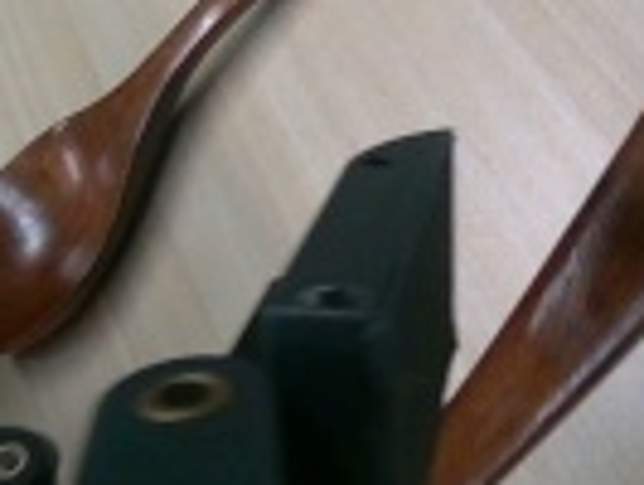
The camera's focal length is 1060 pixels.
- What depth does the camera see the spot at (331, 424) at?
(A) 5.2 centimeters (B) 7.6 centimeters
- B
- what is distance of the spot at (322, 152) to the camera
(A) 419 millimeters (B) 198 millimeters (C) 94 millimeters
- B
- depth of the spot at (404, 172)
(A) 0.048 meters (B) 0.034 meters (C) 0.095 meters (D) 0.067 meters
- C
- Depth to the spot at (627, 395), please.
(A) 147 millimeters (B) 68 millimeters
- A
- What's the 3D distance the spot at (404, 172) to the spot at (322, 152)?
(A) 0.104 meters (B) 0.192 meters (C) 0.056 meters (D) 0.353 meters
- A
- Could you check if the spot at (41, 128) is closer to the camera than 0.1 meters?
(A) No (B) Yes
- A
